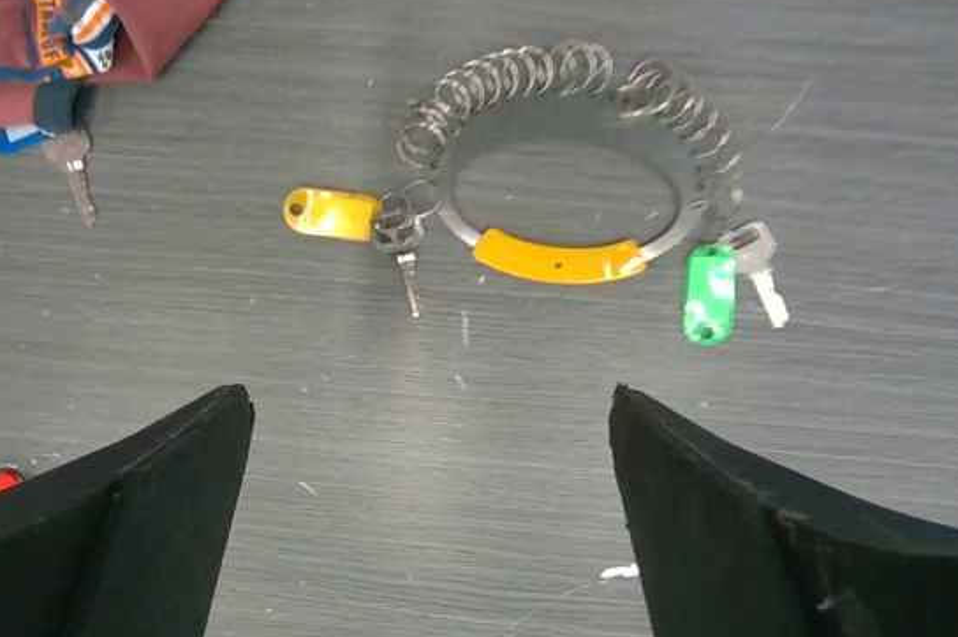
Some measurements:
Splitting the image with a vertical line between the green-tagged key at column 712, row 268 and the yellow tag at column 316, row 212, is the yellow tag at column 316, row 212 in the right or left part?
A. right
B. left

B

If the photo were cut along a vertical line running between the green-tagged key at column 712, row 268 and the yellow tag at column 316, row 212, which piece would hold the yellow tag at column 316, row 212, the left or right one?
A. right
B. left

B

